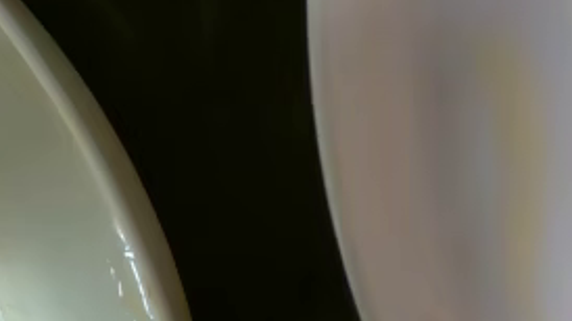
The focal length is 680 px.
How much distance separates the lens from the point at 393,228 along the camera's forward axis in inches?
3.37

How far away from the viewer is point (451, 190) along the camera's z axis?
3.22 inches

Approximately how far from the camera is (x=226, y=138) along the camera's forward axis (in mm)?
91

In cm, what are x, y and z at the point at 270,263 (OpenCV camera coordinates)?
(-0.2, 1.4, 9.2)

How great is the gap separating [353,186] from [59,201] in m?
0.044

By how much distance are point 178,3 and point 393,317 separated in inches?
1.95

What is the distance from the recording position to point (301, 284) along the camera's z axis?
0.300 ft

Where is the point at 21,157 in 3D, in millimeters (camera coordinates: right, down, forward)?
(-40, -1, 99)

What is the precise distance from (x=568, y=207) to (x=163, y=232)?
0.169 feet

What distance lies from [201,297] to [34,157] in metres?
0.033

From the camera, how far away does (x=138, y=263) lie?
9.7 cm

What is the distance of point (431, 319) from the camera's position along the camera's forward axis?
8.6 cm

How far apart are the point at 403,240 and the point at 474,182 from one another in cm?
1.1

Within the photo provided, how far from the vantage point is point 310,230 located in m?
0.090

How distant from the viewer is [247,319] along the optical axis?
0.095 m

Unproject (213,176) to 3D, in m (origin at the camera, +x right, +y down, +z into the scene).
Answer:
(-0.010, 0.002, 0.092)

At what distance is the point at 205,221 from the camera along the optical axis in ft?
0.307
